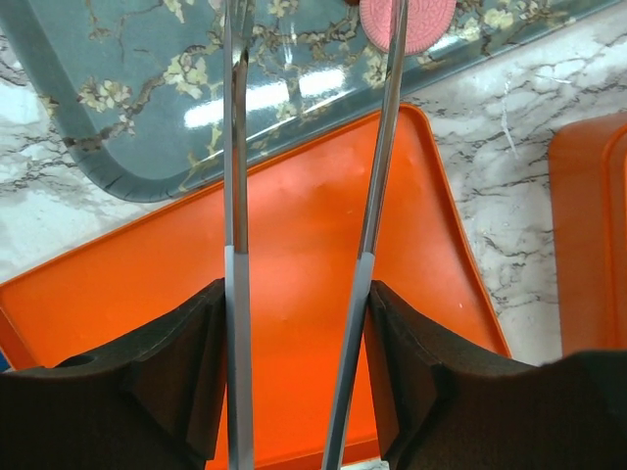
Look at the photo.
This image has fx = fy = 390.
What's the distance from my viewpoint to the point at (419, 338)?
About 3.4 inches.

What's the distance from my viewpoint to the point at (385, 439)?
About 4.1 inches.

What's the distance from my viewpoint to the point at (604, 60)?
About 7.3 inches.

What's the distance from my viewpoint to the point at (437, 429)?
About 2.4 inches.

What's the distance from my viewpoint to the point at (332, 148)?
About 8.4 inches.

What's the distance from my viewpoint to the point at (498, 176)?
About 8.1 inches.

